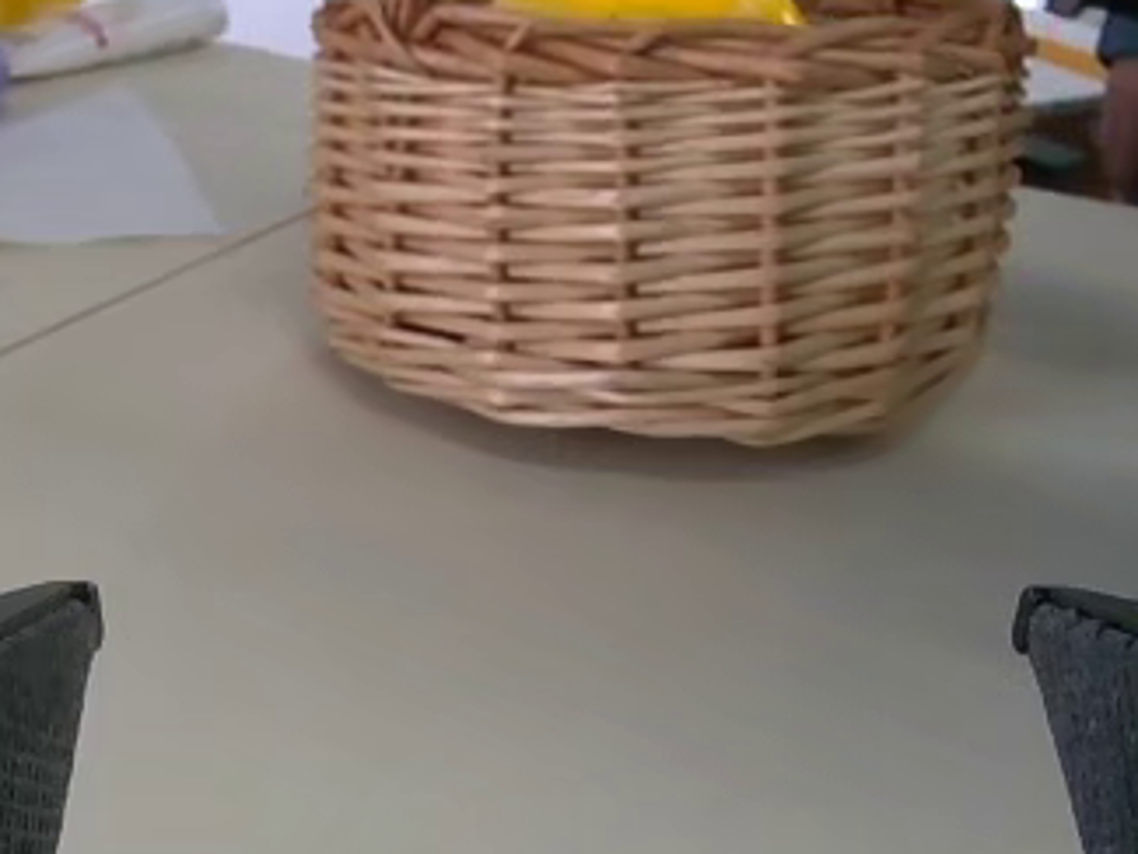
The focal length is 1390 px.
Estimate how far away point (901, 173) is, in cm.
32.4
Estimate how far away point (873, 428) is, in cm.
38.5
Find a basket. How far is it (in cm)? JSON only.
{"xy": [642, 229], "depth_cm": 32.7}
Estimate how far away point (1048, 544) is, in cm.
33.5
